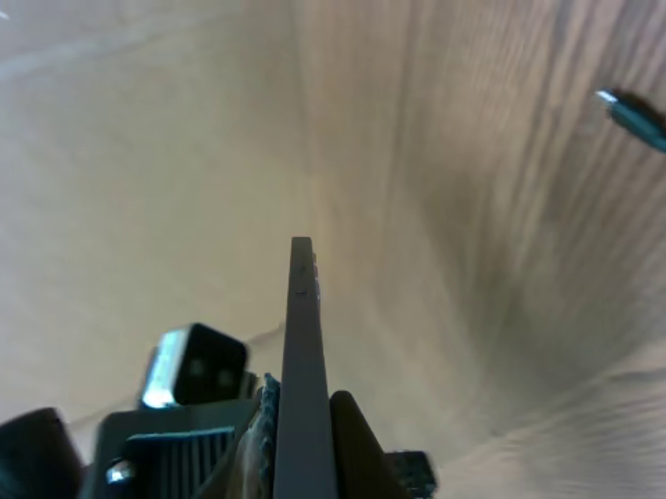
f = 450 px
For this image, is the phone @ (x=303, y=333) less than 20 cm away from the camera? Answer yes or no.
yes

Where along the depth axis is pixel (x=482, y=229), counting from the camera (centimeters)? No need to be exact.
30 cm

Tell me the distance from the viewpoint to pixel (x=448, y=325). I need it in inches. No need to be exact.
16 in

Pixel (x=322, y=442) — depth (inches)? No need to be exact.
3 in

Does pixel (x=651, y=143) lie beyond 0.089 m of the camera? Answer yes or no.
yes

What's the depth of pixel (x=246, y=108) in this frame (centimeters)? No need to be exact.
47 cm

